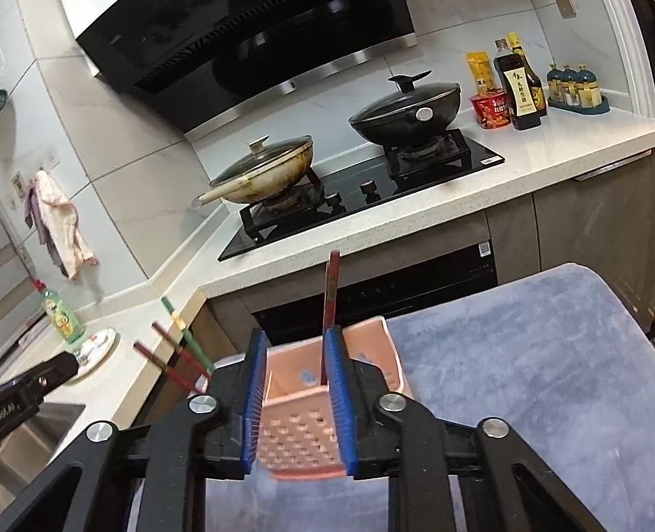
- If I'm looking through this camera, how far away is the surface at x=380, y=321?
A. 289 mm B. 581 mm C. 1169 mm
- A. 289 mm
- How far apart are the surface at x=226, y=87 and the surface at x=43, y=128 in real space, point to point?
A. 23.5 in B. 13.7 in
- A. 23.5 in
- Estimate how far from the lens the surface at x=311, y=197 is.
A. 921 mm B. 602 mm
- A. 921 mm
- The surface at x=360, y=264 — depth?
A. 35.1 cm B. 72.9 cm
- B. 72.9 cm
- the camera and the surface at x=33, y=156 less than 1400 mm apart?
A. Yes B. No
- A. Yes
